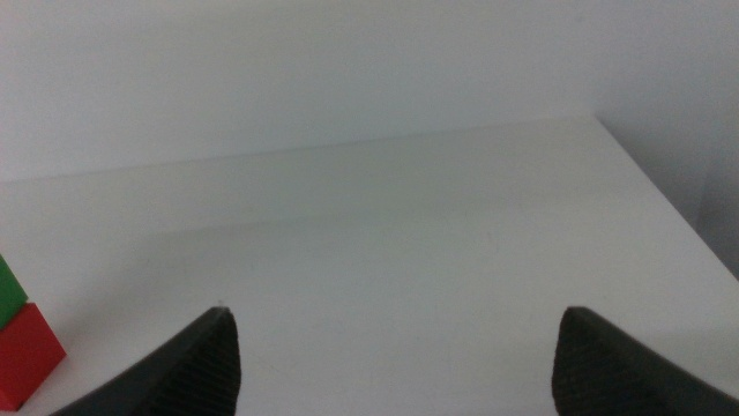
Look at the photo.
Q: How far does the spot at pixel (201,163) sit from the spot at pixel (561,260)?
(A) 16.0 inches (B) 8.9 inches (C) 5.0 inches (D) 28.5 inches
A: A
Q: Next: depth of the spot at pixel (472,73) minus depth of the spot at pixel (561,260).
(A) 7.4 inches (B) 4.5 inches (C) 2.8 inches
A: A
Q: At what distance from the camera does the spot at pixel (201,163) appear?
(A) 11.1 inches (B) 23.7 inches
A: B
